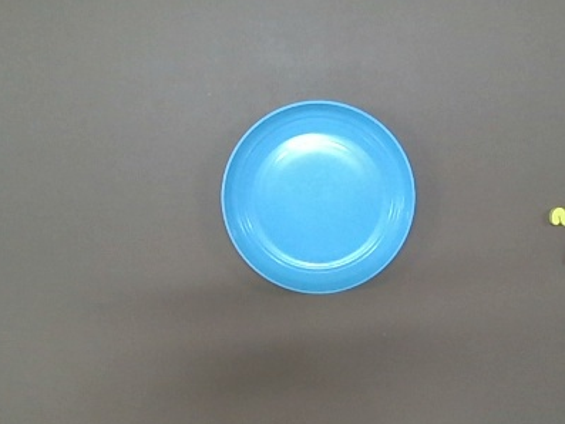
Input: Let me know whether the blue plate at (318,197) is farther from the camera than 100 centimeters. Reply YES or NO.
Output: NO.
